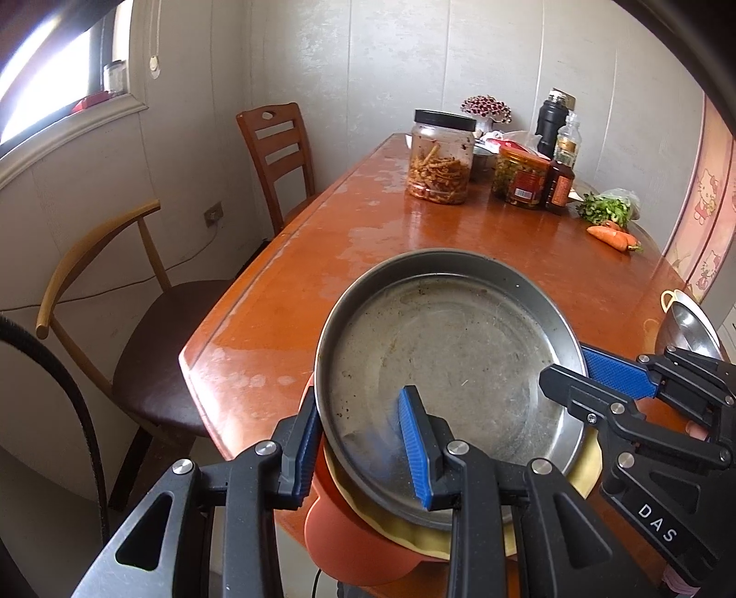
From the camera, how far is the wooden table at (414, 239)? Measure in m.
Depth: 0.295 meters.
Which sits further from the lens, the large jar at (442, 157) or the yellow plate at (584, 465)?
The large jar sits farther back.
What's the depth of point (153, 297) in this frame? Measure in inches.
That's 29.0 inches.
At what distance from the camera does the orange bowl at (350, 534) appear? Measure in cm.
Its depth is about 8.8 centimeters.
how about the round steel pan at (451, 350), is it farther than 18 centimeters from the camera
No
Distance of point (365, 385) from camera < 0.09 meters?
No
